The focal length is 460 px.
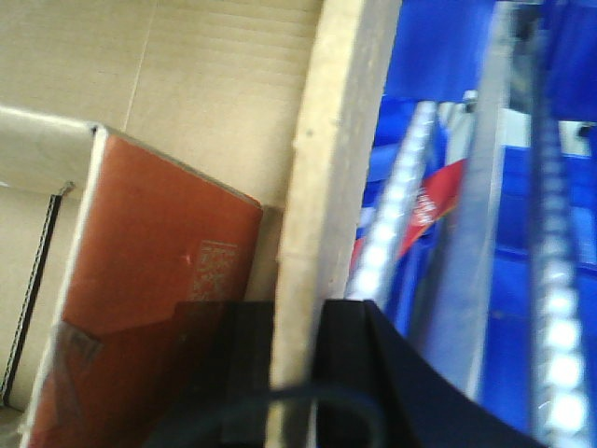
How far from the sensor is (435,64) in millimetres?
671

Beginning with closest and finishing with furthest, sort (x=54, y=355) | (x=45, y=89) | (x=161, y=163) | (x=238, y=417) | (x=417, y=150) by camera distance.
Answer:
(x=238, y=417)
(x=54, y=355)
(x=161, y=163)
(x=45, y=89)
(x=417, y=150)

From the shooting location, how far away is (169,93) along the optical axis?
0.29m

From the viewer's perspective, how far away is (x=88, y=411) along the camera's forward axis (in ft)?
0.38

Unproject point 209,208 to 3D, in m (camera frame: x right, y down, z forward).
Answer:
(-0.030, 0.000, 0.156)

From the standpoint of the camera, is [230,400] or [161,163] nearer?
[230,400]

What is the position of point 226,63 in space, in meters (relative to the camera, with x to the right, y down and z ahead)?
(-0.045, -0.092, 0.289)

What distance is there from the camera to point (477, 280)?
1.235 ft

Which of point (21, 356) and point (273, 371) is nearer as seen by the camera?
point (273, 371)

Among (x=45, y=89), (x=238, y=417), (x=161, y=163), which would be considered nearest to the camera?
(x=238, y=417)

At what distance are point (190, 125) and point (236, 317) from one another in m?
0.21

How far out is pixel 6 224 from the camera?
0.916ft

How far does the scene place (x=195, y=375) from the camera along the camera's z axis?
84mm

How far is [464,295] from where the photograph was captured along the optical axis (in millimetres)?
365

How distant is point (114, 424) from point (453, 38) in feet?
2.20

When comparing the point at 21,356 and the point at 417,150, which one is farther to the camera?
the point at 417,150

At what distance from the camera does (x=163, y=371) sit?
0.14 meters

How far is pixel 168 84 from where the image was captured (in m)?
0.29

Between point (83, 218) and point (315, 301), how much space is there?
0.177 ft

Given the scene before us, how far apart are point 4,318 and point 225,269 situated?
164 millimetres

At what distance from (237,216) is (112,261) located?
79mm

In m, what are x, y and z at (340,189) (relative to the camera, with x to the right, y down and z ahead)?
(0.009, -0.004, 0.103)

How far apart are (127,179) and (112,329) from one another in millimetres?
37
